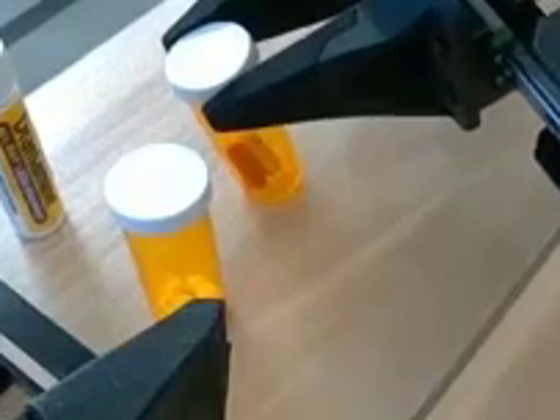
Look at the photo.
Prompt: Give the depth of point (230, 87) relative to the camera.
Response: 0.275 m

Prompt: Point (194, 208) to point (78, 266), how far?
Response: 0.084 m

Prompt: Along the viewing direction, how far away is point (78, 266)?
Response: 0.297 m

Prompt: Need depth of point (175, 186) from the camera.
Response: 0.230 m

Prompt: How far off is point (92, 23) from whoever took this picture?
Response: 2.051 m

